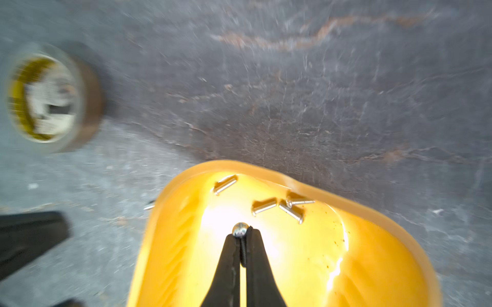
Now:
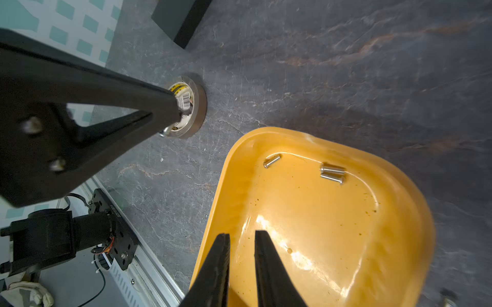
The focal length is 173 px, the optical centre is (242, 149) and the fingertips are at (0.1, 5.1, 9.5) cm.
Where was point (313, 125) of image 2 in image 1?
[264, 132]
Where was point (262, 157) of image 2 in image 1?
[212, 180]
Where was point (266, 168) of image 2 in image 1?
[217, 196]
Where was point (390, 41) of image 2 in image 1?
[349, 26]
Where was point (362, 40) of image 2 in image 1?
[320, 20]
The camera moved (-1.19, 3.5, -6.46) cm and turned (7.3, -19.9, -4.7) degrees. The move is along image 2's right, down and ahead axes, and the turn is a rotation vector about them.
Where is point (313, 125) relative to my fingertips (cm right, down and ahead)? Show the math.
Same point in image 1: (264, 132)
Lens distortion: small
Without the rotation = (264, 132) rotated by (-7.3, 19.9, 4.7) degrees = (331, 158)
Parallax in y = 158 − 125 = 33 px
Pixels from centre = 158 − 149 = 9 px
Depth = (focal length × move down − pixels from centre × move ahead) ÷ parallax = (173 × 3.5 − 9 × (-6.46)) ÷ 33 = (605.5 − (-58.14)) ÷ 33 = 663.64 ÷ 33 = 20.1 cm
Right of the camera ≈ 8.3 cm
Down from the camera ≈ -2.5 cm
Offset = (right, down, depth) − fingertips = (8.3, -2.5, 20.1) − (0.1, 5.1, 9.5) = (8.2, -7.6, 10.6) cm
Would closing now pinch that exact spot? no
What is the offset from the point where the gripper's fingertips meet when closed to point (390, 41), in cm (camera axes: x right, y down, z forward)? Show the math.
Same point in image 1: (349, 26)
Lens distortion: small
Without the rotation = (349, 26) rotated by (-7.3, 19.9, 4.7) degrees = (456, 34)
Parallax in x = 456 − 390 = 66 px
Pixels from centre = 456 − 242 = 214 px
Depth = (focal length × move right − pixels from centre × move ahead) ÷ parallax = (173 × (-1.19) − 214 × (-6.46)) ÷ 66 = (-205.87 − (-1382.44)) ÷ 66 = 1176.57 ÷ 66 = 17.8 cm
Right of the camera ≈ 15.4 cm
Down from the camera ≈ -10.5 cm
Offset = (right, down, depth) − fingertips = (15.4, -10.5, 17.8) − (0.1, 5.1, 9.5) = (15.3, -15.6, 8.3) cm
Would closing now pinch that exact spot? no
